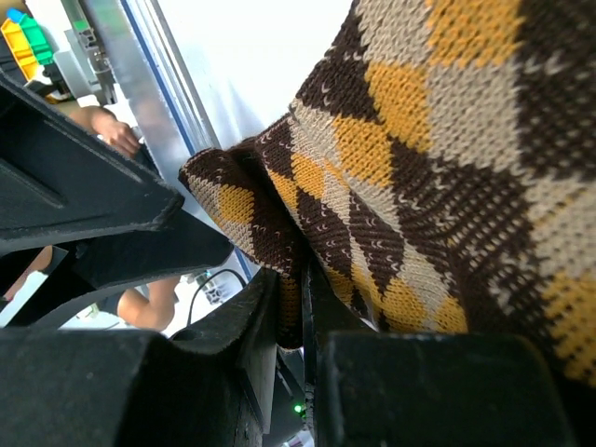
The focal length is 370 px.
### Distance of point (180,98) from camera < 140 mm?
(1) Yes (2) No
2

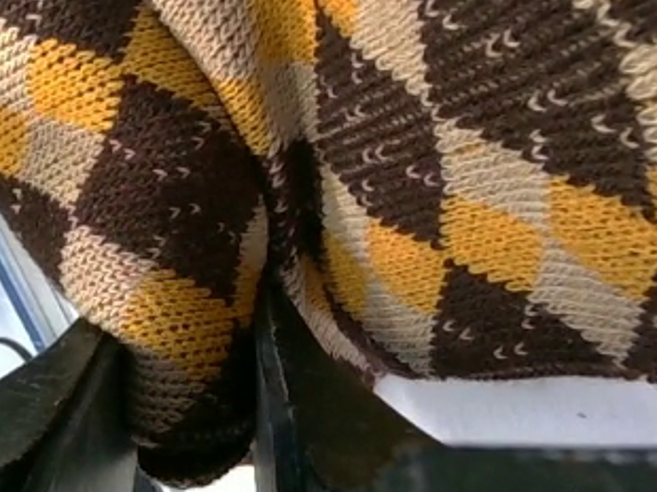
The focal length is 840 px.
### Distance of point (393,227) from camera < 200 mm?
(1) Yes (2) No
1

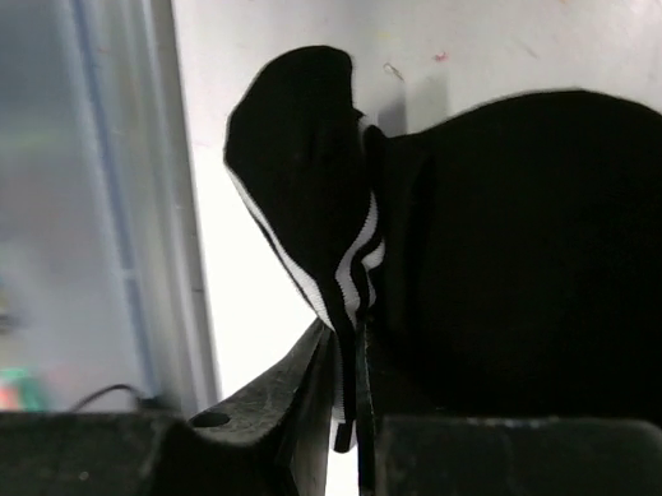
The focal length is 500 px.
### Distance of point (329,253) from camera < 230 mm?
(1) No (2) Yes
2

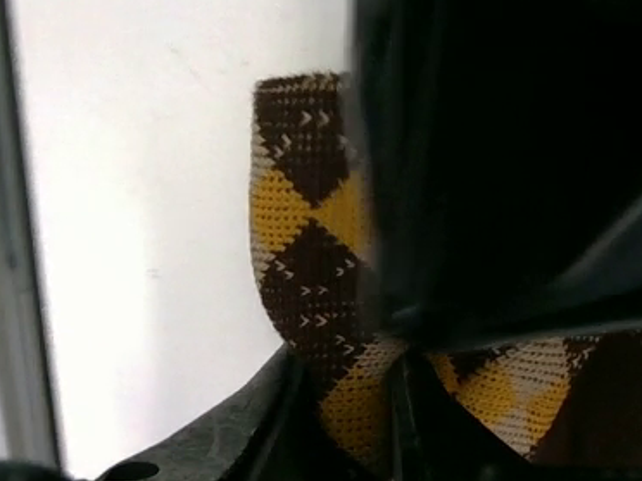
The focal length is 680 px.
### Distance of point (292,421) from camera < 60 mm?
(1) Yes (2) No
2

